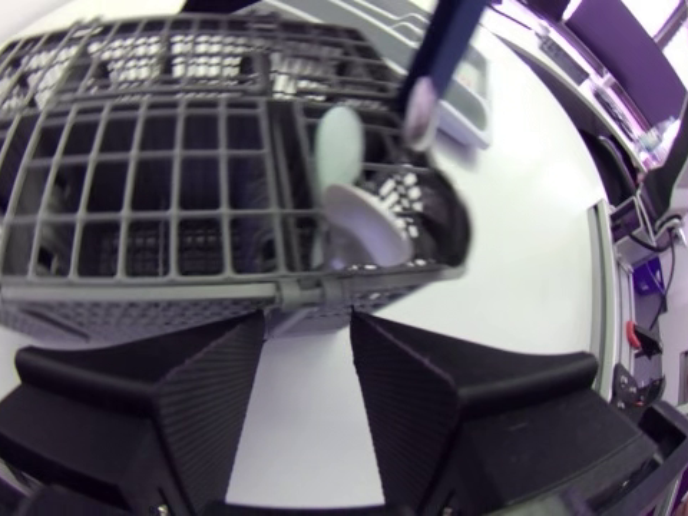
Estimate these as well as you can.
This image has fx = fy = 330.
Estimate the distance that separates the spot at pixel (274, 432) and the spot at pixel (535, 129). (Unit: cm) distance from the spot at pixel (274, 432) to the spot at pixel (535, 129) is roughly 57.6 centimeters
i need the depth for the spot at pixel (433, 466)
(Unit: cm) The depth of the spot at pixel (433, 466) is 5.1 centimeters.
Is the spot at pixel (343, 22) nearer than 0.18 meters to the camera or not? No
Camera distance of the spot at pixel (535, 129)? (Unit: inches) Seen from the camera, the spot at pixel (535, 129) lies at a depth of 18.3 inches.
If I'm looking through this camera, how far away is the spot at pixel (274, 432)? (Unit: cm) The range from the camera to the spot at pixel (274, 432) is 17.1 centimeters.
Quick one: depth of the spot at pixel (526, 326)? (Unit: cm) The spot at pixel (526, 326) has a depth from the camera of 27.4 centimeters.
